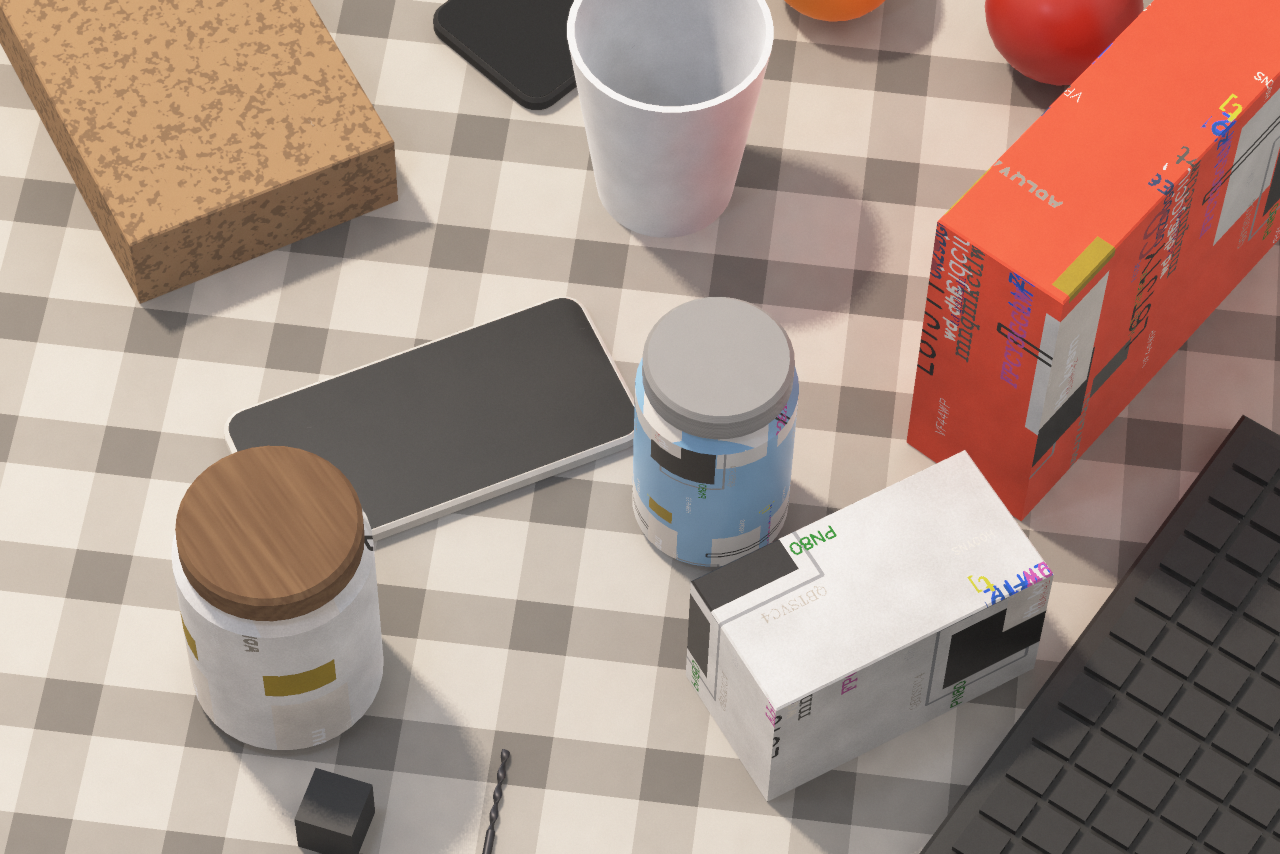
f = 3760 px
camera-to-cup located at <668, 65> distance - 5.2 ft
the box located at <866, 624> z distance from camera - 4.6 ft
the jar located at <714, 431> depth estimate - 4.6 ft
